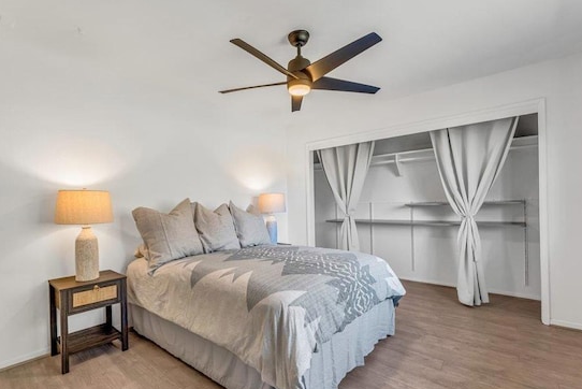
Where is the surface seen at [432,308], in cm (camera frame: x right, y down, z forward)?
(160, 132, 352)

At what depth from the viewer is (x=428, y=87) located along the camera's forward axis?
369 centimetres

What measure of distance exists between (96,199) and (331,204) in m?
4.17

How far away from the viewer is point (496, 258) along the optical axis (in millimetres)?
4118

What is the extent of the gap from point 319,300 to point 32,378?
218 cm

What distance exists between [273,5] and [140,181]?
214cm

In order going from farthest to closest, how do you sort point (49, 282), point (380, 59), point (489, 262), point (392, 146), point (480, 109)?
point (392, 146) > point (489, 262) > point (480, 109) > point (380, 59) > point (49, 282)

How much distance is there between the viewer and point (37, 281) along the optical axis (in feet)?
7.71

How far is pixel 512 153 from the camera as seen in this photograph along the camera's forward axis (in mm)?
4042

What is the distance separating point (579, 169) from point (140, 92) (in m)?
4.40

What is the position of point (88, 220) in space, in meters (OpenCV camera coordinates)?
(-1.59, 0.21, 2.24)

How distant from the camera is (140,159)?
10.2 ft

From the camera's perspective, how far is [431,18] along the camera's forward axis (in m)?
2.33

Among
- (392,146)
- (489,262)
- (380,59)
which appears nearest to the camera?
(380,59)

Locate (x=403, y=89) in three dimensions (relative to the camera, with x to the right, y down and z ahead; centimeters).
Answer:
(132, -124, 372)

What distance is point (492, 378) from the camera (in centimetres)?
213

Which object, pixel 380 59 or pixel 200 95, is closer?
pixel 380 59

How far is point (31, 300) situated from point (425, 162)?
4945 millimetres

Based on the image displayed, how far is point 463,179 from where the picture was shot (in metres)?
3.83

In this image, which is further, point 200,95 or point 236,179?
point 236,179

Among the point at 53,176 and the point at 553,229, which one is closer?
the point at 53,176

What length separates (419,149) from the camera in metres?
4.67

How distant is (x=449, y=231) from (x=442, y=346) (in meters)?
2.25
